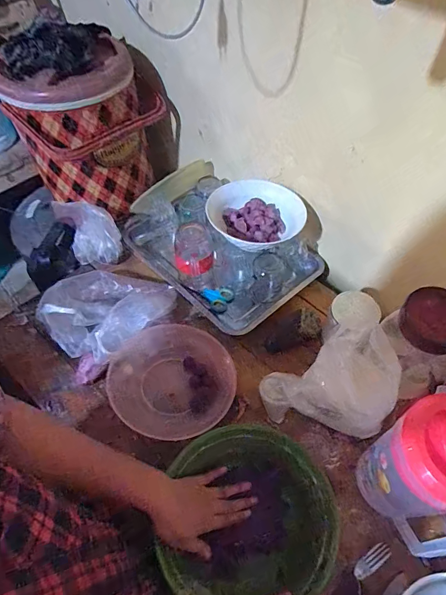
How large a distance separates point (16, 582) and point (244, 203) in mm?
704

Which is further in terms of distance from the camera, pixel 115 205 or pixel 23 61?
pixel 115 205

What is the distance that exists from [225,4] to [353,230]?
17.96 inches

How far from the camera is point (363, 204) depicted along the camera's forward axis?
2.442 ft

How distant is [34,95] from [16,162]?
0.52 meters

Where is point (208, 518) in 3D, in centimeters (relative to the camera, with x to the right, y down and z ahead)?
(-1.9, 30.3, 47.5)

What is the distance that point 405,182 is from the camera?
2.202 feet

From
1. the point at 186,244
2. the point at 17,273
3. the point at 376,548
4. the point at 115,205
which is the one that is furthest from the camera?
the point at 17,273

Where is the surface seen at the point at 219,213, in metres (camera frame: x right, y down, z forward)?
(-0.002, -0.164, 0.794)

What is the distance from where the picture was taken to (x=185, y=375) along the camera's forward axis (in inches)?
26.78

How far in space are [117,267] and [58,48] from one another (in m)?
0.45

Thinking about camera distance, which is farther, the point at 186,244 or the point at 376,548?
the point at 186,244

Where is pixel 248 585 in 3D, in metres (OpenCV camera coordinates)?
(0.037, 0.399, 0.467)

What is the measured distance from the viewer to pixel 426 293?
55.2cm

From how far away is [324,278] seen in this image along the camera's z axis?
0.86 meters

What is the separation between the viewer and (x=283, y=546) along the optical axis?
19.42 inches

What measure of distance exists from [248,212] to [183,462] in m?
0.50

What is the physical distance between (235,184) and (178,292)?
0.821 feet

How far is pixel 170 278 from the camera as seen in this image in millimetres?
846

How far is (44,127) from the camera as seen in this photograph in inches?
32.94

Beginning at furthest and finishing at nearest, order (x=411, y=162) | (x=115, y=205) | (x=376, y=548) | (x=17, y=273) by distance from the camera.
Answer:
(x=17, y=273), (x=115, y=205), (x=411, y=162), (x=376, y=548)

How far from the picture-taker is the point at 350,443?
0.60 m
